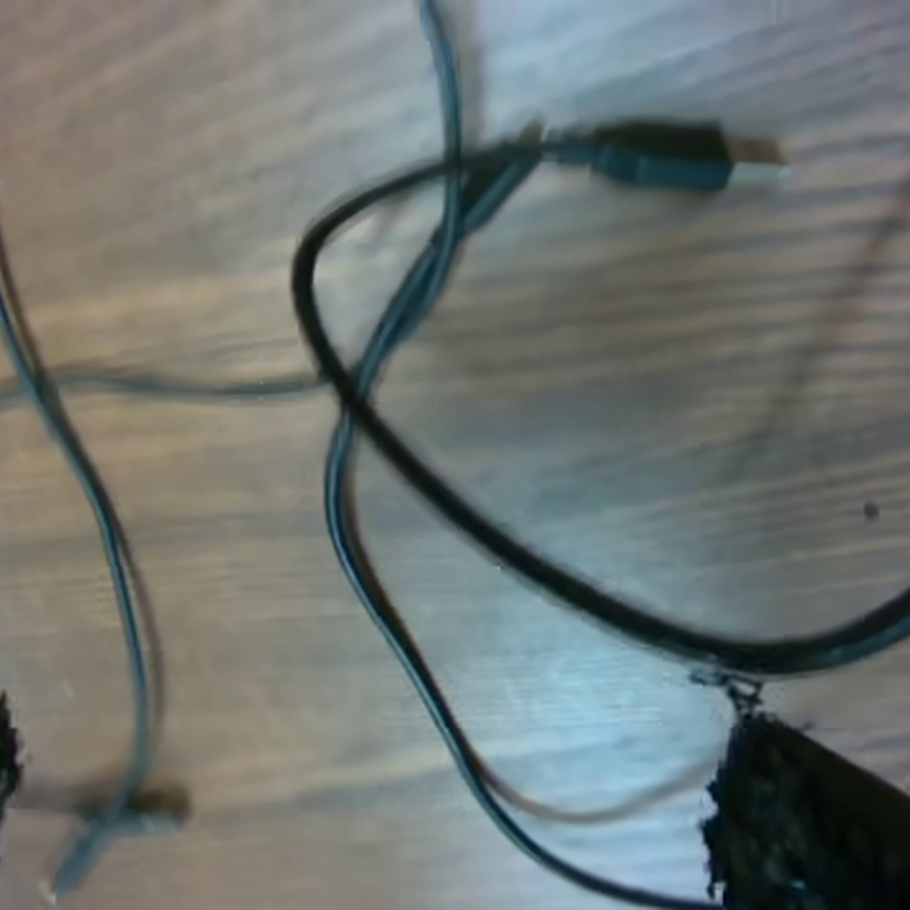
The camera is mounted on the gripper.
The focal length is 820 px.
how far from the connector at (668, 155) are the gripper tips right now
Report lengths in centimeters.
about 15.3 cm
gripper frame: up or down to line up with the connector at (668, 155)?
up
